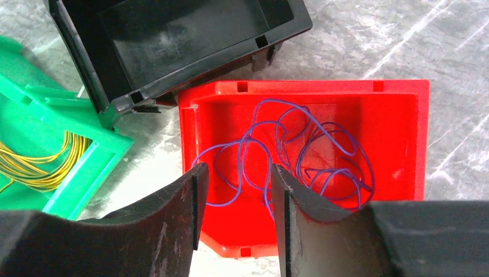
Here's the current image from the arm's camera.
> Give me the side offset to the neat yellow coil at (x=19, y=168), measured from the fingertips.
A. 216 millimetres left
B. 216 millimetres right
A. 216 millimetres left
